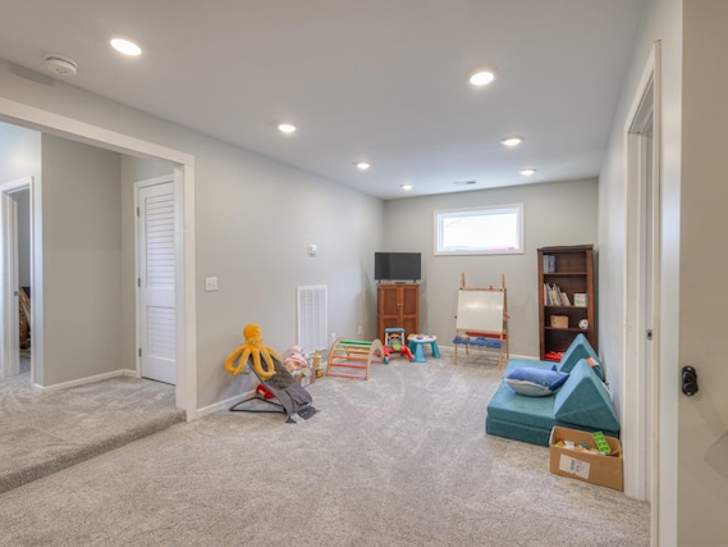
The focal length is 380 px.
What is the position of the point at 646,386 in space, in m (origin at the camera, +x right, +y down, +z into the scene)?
(1.49, 0.59, 1.98)

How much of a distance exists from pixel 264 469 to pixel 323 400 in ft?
4.30

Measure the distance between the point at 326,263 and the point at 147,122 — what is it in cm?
264

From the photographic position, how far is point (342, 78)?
2379 mm

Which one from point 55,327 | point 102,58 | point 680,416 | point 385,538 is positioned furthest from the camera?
point 55,327

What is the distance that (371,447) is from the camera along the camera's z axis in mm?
2736

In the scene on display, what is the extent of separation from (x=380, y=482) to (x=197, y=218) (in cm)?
254

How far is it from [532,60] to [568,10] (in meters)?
0.42

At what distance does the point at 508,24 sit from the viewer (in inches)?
72.7

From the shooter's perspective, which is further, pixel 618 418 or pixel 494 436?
pixel 494 436

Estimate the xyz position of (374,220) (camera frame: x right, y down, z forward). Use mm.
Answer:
(165, -852, 6129)

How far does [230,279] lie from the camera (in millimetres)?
3623

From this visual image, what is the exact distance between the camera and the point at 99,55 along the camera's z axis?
2.11 metres

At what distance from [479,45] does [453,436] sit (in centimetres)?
263

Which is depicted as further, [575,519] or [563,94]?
[563,94]

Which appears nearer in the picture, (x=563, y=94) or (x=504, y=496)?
(x=504, y=496)

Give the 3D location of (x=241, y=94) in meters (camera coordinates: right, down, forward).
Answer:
(-0.84, -1.23, 2.59)

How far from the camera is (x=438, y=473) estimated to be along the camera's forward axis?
2.38 meters

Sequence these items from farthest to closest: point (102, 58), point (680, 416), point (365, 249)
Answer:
point (365, 249) > point (102, 58) > point (680, 416)

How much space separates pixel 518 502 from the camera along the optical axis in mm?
2087

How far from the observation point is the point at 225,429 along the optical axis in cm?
305

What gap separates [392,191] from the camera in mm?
5745

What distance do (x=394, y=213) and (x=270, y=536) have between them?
514cm
